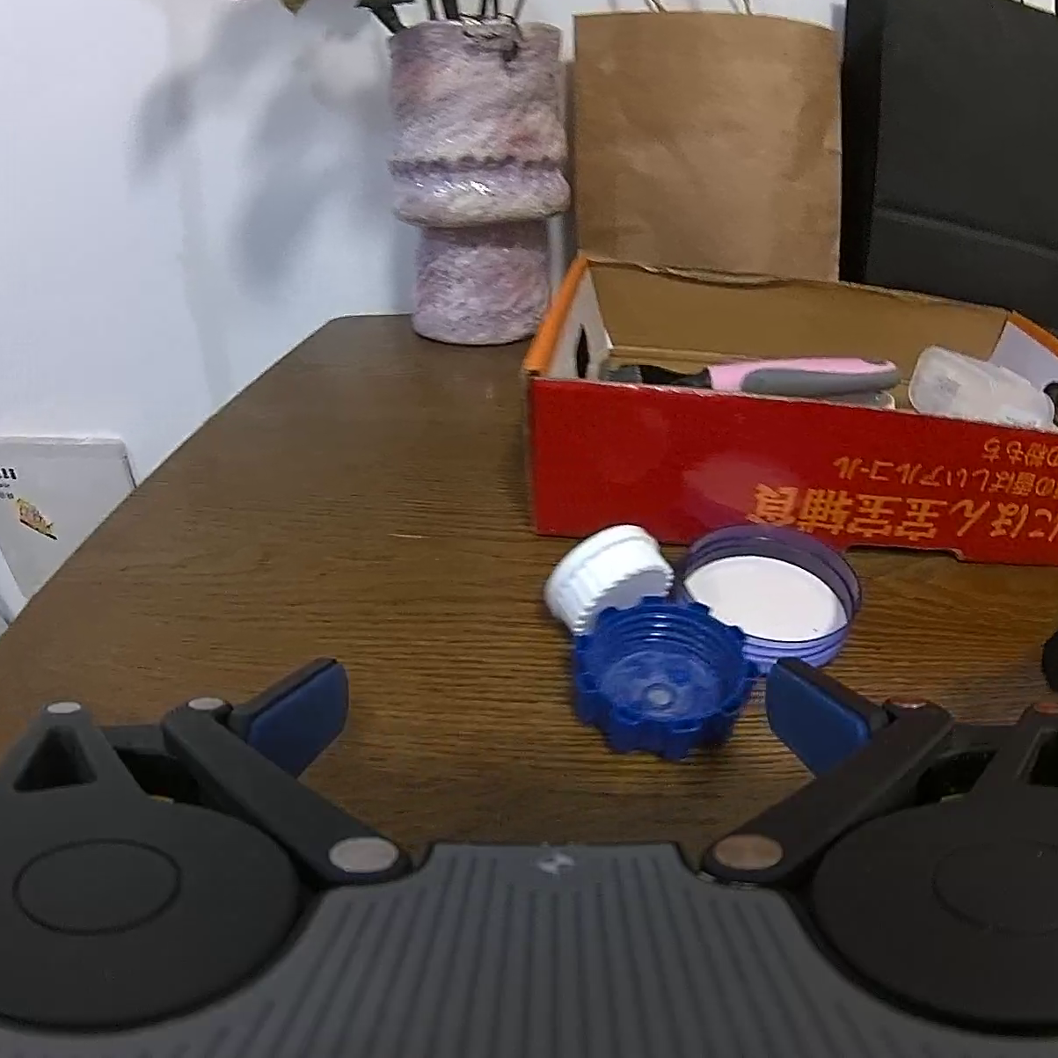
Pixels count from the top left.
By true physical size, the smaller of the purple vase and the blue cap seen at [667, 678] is the blue cap.
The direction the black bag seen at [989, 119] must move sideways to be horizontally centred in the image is left.
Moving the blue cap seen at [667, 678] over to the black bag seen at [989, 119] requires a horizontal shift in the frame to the right.
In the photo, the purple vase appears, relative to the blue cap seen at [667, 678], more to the left.
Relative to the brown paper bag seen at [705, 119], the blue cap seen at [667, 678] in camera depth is closer.
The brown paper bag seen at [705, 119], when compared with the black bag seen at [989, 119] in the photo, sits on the left.
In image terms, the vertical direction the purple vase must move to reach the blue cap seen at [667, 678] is down.
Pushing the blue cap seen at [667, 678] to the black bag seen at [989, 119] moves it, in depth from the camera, farther
